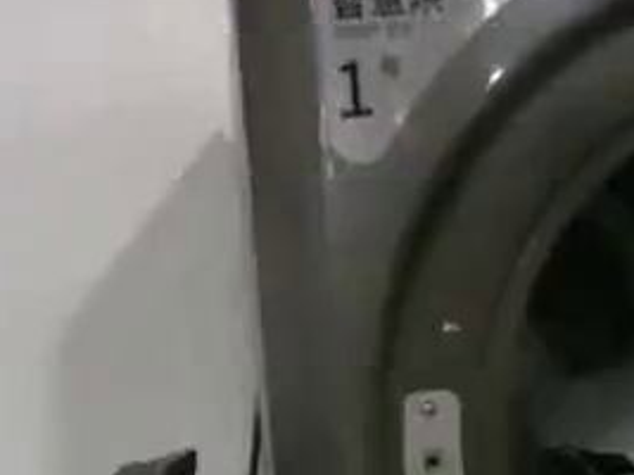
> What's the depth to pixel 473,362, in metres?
0.465
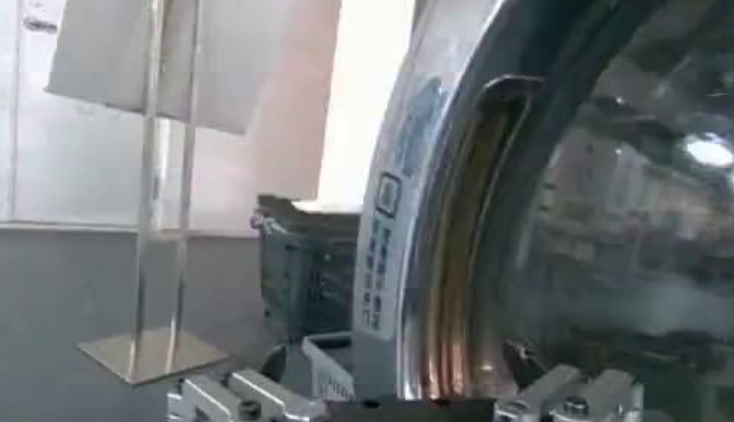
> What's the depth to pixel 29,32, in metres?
2.550
